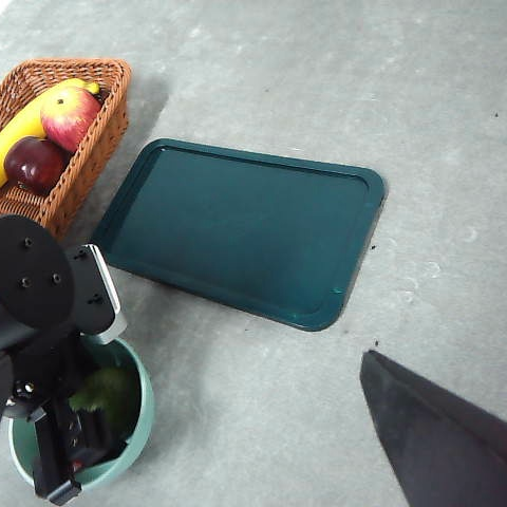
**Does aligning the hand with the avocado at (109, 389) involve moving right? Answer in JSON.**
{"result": false}

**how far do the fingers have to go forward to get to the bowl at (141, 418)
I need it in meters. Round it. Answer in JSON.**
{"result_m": 0.16}

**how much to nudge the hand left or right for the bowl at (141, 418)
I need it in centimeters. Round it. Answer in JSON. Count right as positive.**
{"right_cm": -3}

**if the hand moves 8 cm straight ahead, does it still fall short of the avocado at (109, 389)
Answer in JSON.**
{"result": true}

